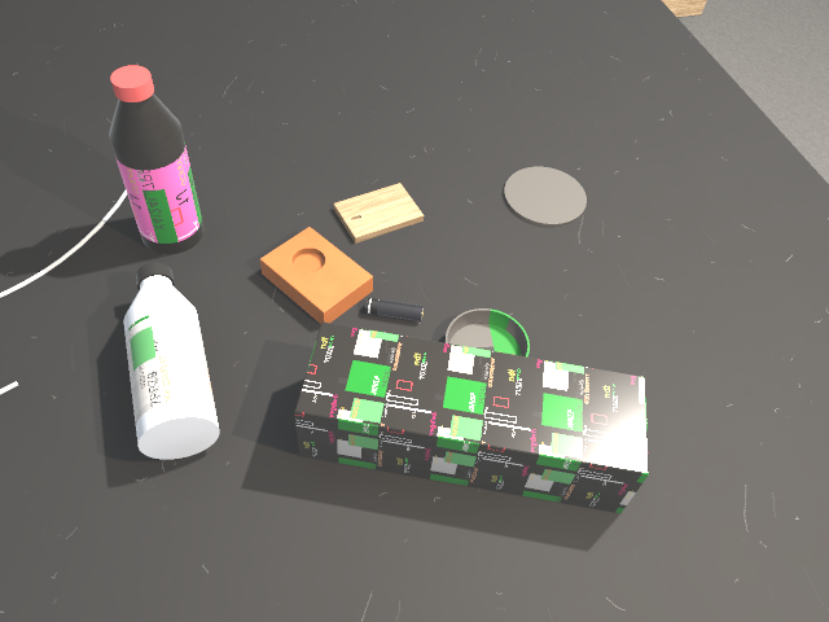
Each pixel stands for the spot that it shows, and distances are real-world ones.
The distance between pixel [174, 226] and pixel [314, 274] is 13.4 cm.
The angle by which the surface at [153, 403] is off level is 24°.
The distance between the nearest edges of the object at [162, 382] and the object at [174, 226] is 4.7 cm.
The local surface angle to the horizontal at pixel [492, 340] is 0°.
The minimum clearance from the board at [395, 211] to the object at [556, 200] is 9.2 cm.
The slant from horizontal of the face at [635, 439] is 0°.
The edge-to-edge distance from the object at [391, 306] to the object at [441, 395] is 6.4 cm.
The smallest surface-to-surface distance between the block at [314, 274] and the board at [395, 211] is 3.0 cm.
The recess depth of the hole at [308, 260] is 0.7 cm.
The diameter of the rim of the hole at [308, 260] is 3.0 cm.
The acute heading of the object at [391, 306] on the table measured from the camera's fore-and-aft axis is 87°.
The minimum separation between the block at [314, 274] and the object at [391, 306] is 0.8 cm.
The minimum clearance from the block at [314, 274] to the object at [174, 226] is 7.4 cm.
